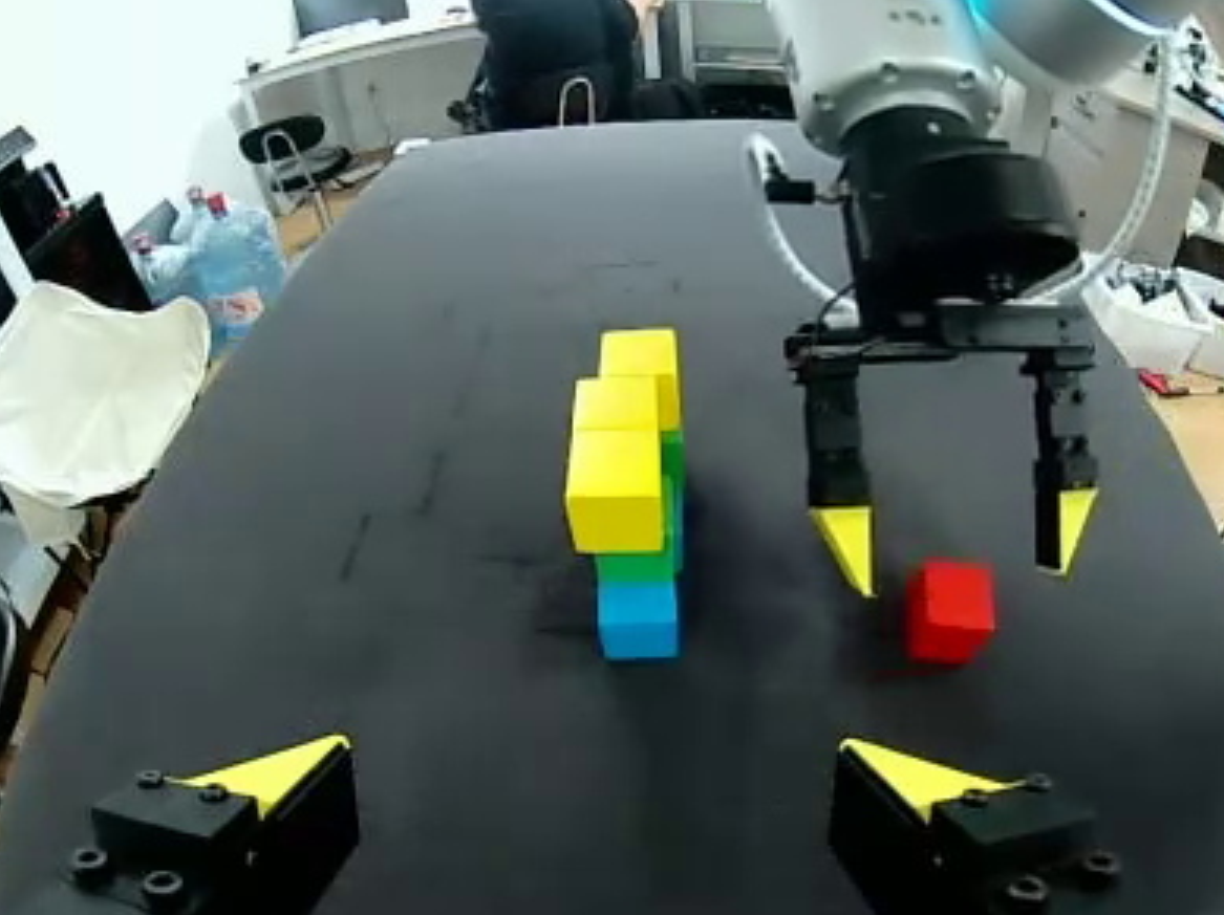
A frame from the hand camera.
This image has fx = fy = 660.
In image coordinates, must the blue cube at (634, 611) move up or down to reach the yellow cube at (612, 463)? Up
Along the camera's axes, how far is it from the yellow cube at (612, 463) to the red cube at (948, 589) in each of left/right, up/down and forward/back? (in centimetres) Right by 13.7 cm / down by 4.8 cm / forward by 1.7 cm
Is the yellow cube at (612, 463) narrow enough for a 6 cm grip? Yes
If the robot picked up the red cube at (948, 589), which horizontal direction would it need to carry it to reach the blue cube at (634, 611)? Left
